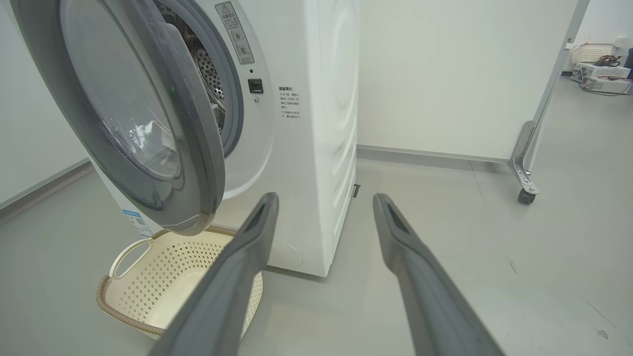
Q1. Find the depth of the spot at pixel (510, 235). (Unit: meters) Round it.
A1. 0.59 meters

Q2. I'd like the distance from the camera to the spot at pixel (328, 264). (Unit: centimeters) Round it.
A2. 50 centimeters

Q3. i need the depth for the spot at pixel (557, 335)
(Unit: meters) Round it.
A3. 0.39 meters

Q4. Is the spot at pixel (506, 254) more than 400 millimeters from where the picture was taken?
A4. yes

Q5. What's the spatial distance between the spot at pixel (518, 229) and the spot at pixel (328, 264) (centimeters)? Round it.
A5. 50 centimeters

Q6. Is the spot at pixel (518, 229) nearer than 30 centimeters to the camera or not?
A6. no

